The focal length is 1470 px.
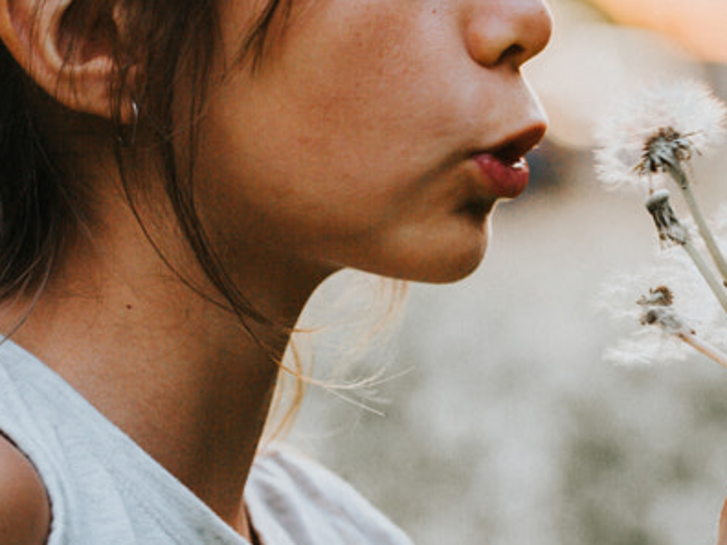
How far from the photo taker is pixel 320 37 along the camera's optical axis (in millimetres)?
1170

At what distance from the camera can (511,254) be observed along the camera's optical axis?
24.2 feet

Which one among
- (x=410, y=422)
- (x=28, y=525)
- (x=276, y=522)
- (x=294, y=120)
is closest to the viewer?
(x=28, y=525)

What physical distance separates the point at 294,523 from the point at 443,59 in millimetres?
547

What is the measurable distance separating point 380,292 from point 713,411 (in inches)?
95.5

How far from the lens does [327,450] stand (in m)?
3.97

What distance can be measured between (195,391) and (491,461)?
246 cm

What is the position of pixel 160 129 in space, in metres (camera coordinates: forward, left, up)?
(1.22, 0.16, 0.11)

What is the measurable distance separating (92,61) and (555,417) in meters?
2.89

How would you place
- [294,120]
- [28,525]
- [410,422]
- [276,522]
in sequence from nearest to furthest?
1. [28,525]
2. [294,120]
3. [276,522]
4. [410,422]

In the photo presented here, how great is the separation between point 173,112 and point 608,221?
6.38 m

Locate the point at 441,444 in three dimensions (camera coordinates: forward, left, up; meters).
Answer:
(3.82, -0.20, -0.45)

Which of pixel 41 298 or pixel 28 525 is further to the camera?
pixel 41 298

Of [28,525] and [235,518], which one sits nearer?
[28,525]

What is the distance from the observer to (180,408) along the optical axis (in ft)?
4.05

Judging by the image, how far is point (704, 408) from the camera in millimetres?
4116

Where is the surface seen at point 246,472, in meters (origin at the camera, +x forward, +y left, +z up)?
(1.32, 0.10, -0.18)

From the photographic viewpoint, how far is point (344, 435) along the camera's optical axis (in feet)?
13.5

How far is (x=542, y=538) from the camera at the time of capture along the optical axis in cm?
318

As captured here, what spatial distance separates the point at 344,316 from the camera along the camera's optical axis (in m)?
2.04

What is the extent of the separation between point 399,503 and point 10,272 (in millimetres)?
2291

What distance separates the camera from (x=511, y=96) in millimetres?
1191
